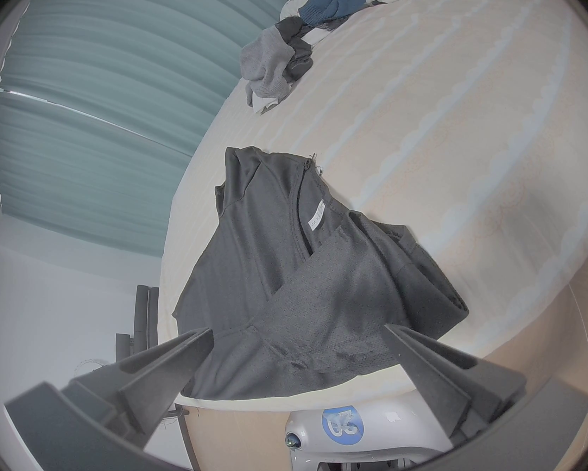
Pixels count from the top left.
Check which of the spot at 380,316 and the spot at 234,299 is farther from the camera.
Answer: The spot at 234,299
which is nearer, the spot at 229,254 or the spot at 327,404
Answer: The spot at 327,404
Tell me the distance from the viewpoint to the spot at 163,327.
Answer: 66.7 cm
